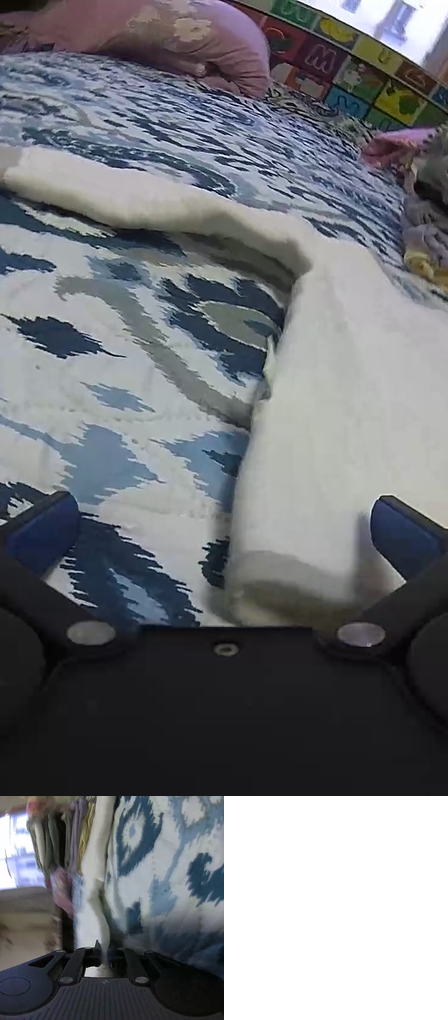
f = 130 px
Query: What's the distance to point (40, 934) from the camera position, in m? Round it. Answer in a sentence.
Result: Along the camera's viewing axis, point (40, 934) is 2.2 m out.
Query: I'm checking: point (41, 909) further than 4 m from the camera?
Result: Nope.
Query: Which is the far one, point (19, 900) or point (110, 1012)? Answer in a sentence.
Result: As for point (19, 900) and point (110, 1012), the farther away is point (19, 900).
Query: What distance is point (95, 963) from the camera at, in m? Round it. Answer in a sentence.
Result: From the lens, point (95, 963) is about 0.1 m away.
